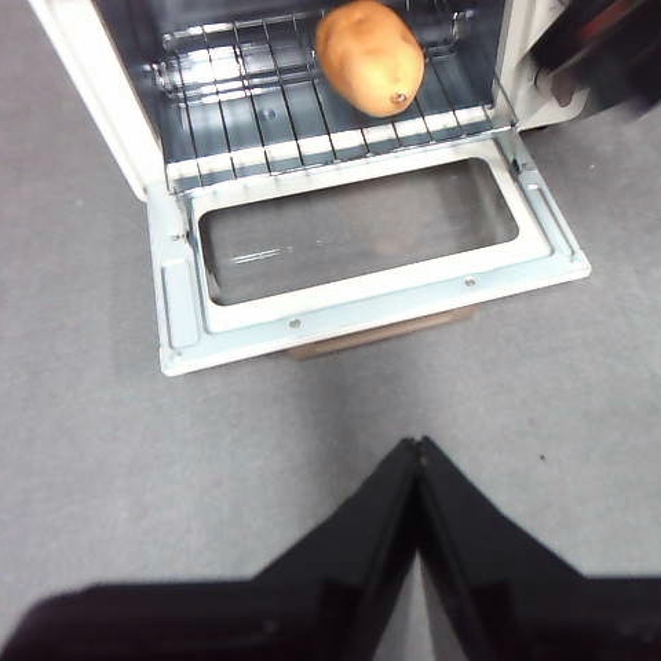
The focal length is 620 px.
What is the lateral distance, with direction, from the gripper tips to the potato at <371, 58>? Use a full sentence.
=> The left/right displacement of the potato at <371, 58> relative to the tool tip is 3.0cm to the left.
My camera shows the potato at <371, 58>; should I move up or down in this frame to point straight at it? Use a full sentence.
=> Judging by the wrist camera, the tool tip reaches alignment with the potato at <371, 58> by moving up.
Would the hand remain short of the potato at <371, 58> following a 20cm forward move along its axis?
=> yes
